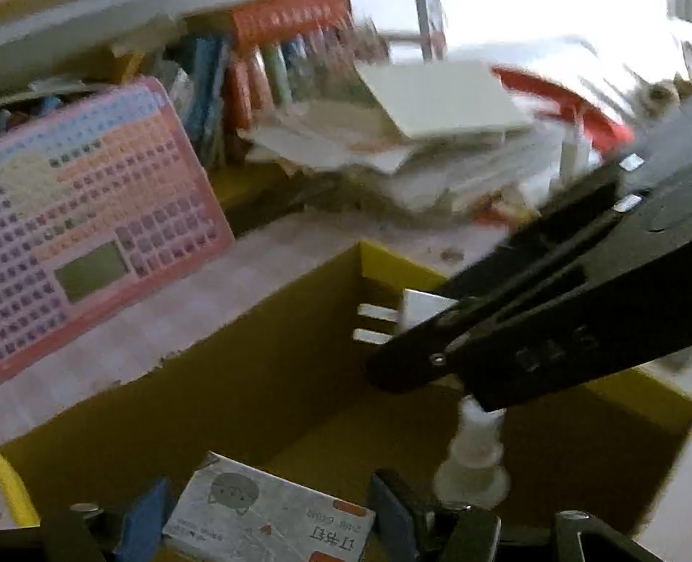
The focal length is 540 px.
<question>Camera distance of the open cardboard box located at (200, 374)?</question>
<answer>0.270 m</answer>
